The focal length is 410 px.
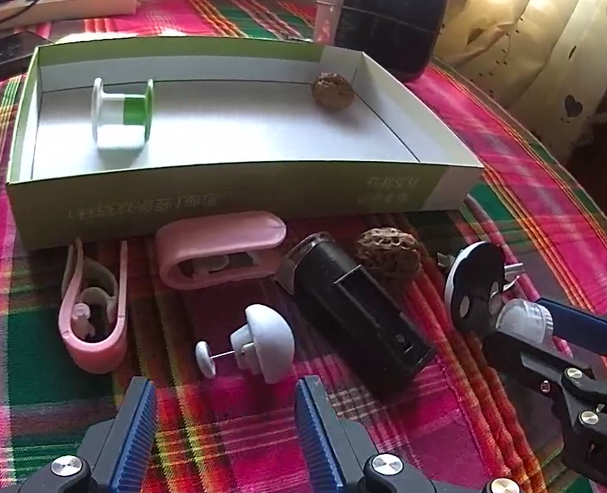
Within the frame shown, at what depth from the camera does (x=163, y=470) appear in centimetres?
10.2

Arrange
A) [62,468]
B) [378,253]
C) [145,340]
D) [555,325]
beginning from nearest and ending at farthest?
1. [62,468]
2. [145,340]
3. [378,253]
4. [555,325]

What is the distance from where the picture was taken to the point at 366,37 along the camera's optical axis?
32.8cm

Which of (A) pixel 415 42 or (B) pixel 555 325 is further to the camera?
(A) pixel 415 42

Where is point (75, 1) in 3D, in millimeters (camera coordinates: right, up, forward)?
(-216, 262, 315)

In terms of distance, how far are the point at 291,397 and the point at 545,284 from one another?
19.3 cm

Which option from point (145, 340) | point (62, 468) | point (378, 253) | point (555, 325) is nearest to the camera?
point (62, 468)

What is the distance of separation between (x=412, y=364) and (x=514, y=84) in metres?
0.77

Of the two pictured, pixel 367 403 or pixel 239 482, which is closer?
pixel 239 482

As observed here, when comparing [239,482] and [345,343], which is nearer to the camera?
[239,482]

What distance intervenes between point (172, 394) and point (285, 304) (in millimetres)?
57

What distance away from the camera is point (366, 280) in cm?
14.8

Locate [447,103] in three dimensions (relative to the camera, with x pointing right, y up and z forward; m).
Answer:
(0.155, 0.150, 0.393)

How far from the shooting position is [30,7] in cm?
29.0

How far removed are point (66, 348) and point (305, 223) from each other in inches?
4.69

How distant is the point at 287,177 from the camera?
16.2 centimetres

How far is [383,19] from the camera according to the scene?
0.32m

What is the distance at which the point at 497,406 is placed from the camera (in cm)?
15.6

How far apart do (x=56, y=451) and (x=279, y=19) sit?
49.6 cm

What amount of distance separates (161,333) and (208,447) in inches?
1.72

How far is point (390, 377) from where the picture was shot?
0.14m

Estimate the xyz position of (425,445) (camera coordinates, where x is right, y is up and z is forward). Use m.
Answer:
(0.049, -0.072, 0.135)

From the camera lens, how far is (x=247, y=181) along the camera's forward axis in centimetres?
15.5
